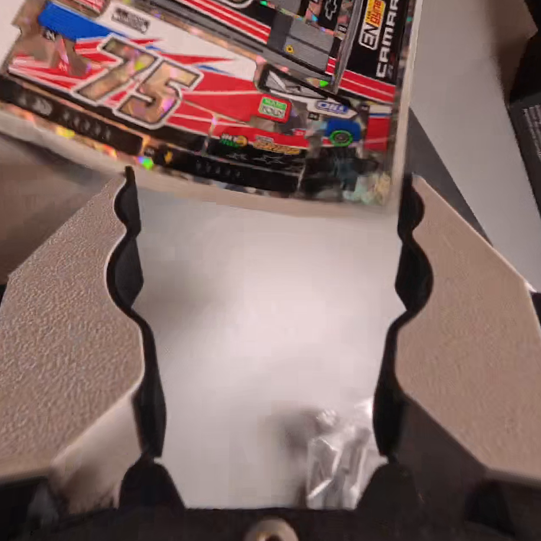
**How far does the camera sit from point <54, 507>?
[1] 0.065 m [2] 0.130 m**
[1]

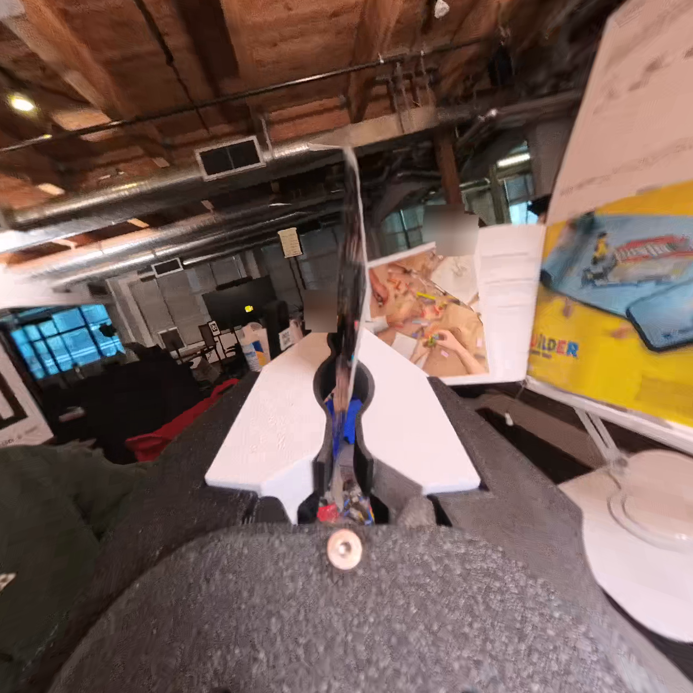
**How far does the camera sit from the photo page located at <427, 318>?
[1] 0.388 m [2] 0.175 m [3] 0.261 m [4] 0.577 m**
[1]

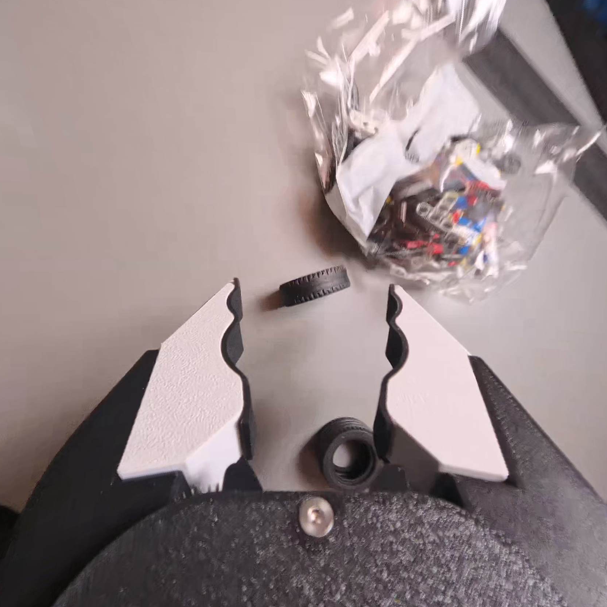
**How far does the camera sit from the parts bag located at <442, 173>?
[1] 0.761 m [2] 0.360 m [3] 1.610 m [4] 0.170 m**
[4]

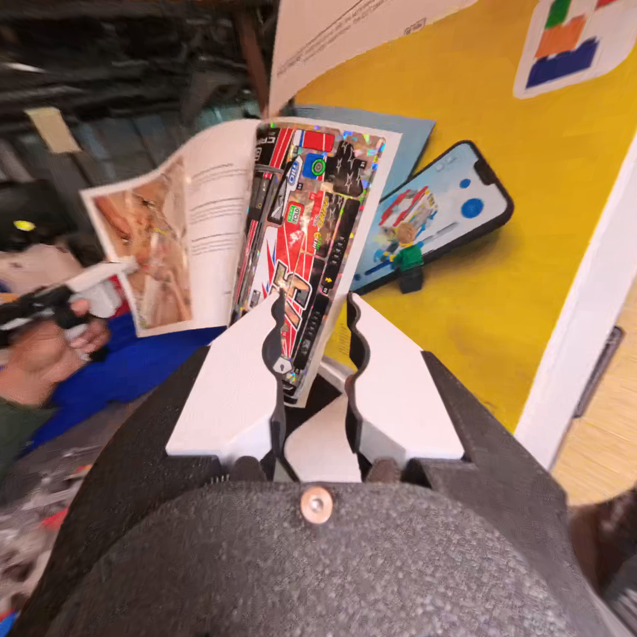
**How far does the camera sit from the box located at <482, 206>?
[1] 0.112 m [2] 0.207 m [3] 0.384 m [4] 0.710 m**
[1]

